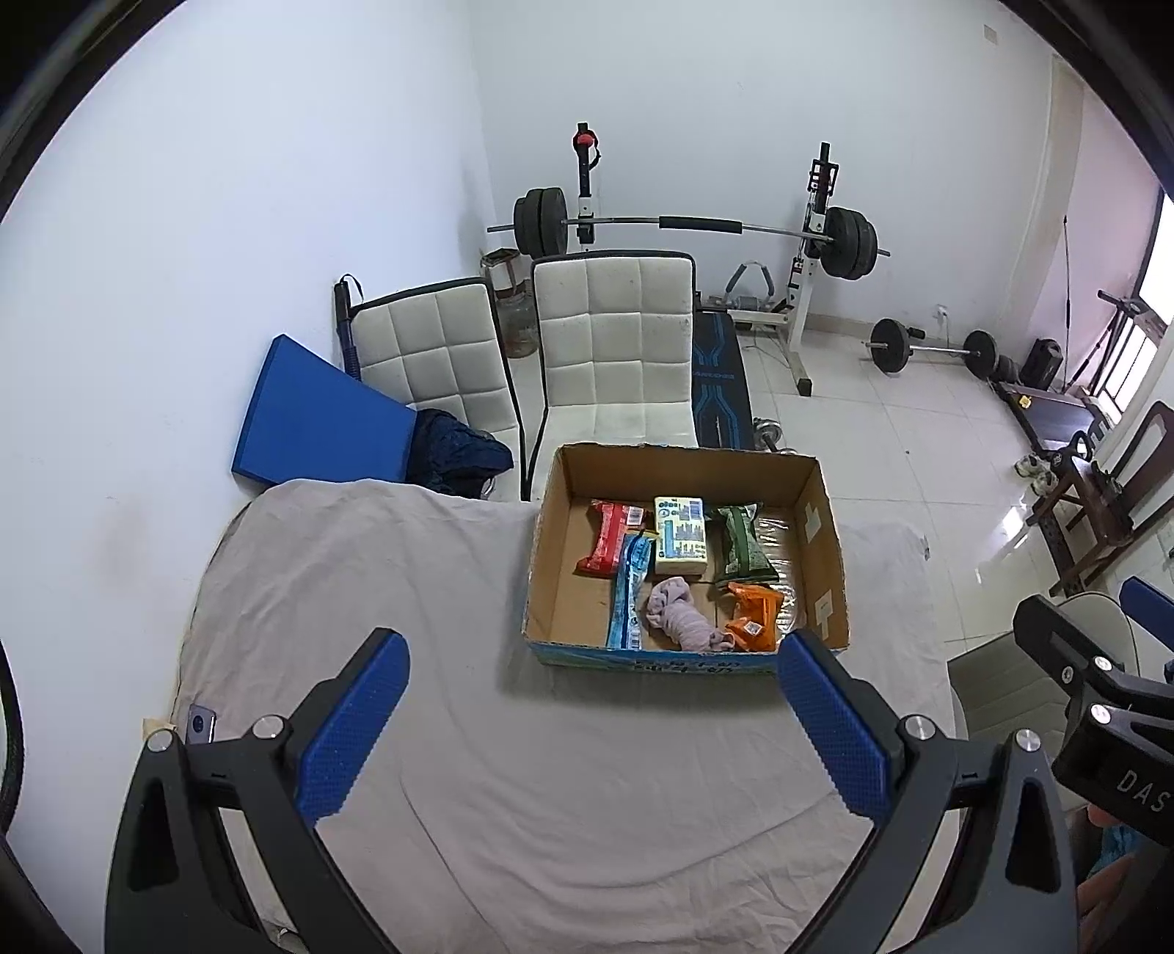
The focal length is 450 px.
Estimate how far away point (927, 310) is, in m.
1.794
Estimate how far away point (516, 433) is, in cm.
112.2
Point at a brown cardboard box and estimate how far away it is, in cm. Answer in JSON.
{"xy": [569, 607], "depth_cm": 51.8}
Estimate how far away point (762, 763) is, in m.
0.397
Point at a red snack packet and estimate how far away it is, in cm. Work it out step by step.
Location: (621, 518)
Opposite edges: (601, 576), (619, 503)
Apparent size = sqrt((619 - 601)^2 + (576 - 503)^2) = 75 px
Physical size ≈ 9.3 cm
Depth = focal length * physical size / apparent size = 450 * 9.3 / 75 = 55.8 cm
